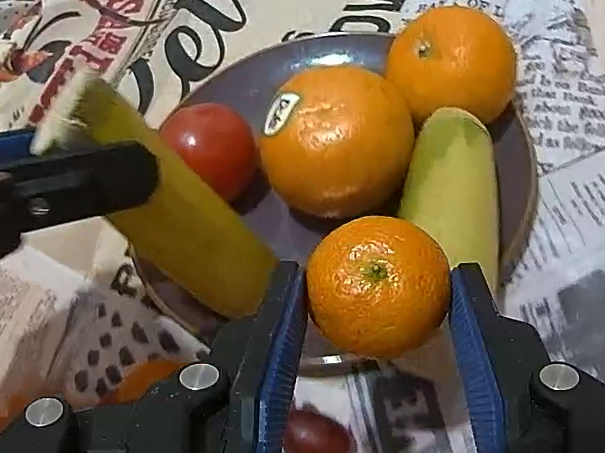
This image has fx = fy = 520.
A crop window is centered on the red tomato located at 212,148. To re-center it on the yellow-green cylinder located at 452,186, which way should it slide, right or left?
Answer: Right
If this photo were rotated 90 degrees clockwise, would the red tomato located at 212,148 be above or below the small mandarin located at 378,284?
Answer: Above
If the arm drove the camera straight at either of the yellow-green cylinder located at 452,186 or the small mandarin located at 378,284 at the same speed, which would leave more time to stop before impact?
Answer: The yellow-green cylinder
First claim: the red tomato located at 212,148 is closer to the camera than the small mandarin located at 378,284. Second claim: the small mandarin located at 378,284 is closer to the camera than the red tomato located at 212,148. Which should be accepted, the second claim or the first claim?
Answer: The second claim
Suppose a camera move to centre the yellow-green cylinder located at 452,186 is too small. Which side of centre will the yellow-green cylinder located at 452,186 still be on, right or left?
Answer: Right
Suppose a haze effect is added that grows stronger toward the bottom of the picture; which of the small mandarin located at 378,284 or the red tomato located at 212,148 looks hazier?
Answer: The small mandarin
